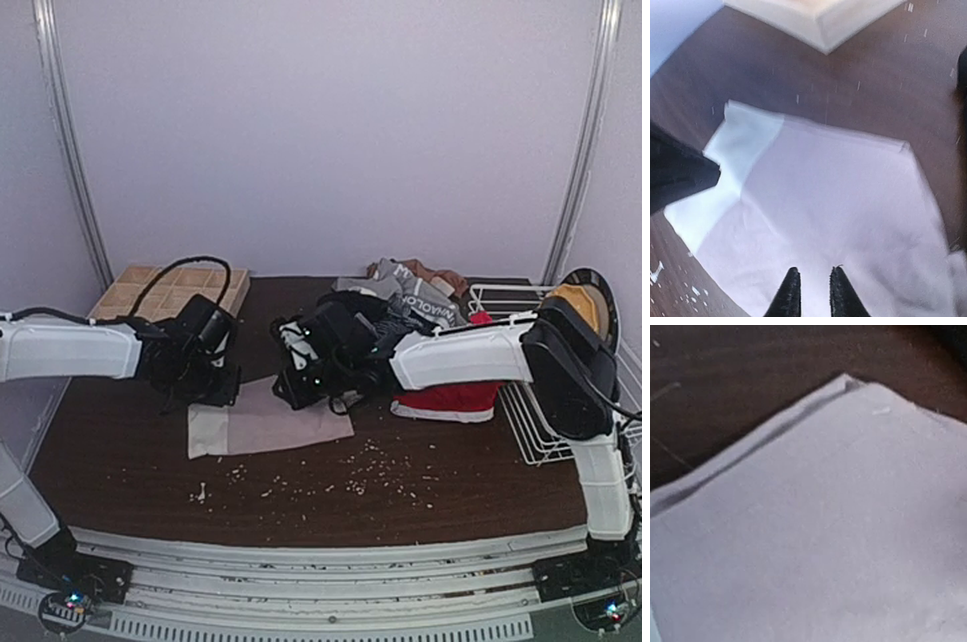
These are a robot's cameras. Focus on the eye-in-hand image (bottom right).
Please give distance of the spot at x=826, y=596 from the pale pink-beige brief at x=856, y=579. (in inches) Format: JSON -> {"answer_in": 0.5}
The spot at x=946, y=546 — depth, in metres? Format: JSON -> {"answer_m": 0.166}
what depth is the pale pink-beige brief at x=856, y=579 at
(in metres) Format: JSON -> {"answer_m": 0.155}
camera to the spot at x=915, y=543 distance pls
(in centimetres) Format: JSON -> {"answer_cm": 16.4}
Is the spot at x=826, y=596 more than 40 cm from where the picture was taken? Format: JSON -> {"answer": false}
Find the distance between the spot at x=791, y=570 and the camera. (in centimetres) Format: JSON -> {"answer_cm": 15.1}
